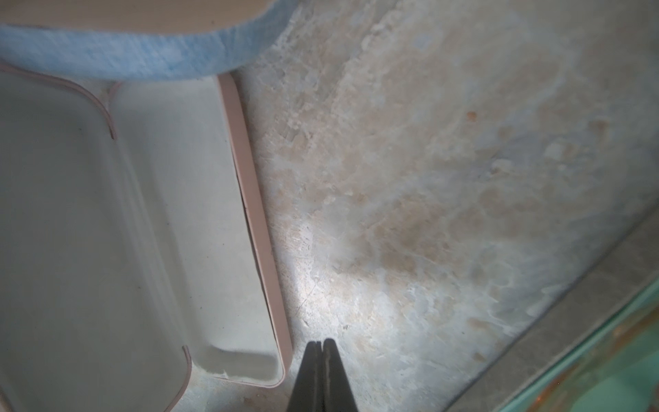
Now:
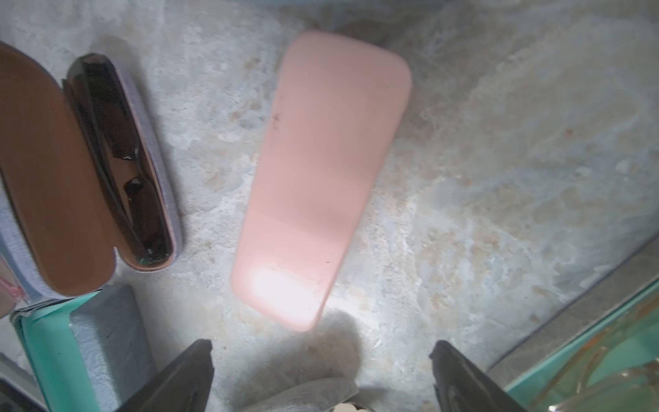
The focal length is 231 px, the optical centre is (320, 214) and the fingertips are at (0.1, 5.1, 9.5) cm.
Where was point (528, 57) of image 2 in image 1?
[398, 23]
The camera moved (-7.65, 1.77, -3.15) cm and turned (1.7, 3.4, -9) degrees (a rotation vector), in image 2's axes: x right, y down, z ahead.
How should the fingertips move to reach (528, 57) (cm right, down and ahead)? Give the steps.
Same point in image 1: (398, 23)
Lens distortion: small
With the camera's turn undone = (398, 23) rotated by (-1.7, -3.4, 9) degrees = (408, 51)
Parallax in x = 408 - 528 = -120 px
Pixels from centre = 408 - 320 = 88 px
Depth = (focal length × move right - pixels from centre × move ahead) / parallax = (231 × (-7.65) - 88 × (-3.15)) / (-120) = (-1767.15 - (-277.2)) / (-120) = -1489.95 / (-120) = 12.4 cm
Right of the camera ≈ 11.2 cm
Down from the camera ≈ -7.9 cm
Offset = (right, down, depth) - fingertips = (11.2, -7.9, 12.4) - (0.1, 5.1, 9.5) = (11.1, -13.0, 2.9) cm
Between the fingers? no
